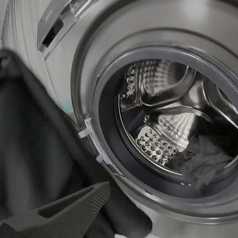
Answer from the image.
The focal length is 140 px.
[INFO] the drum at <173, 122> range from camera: 54.2 centimetres.
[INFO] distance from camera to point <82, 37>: 24.6 centimetres.
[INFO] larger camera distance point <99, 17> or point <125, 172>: Point <125, 172>.
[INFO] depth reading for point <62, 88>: 37.9 centimetres.
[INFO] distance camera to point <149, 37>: 16.9 centimetres.
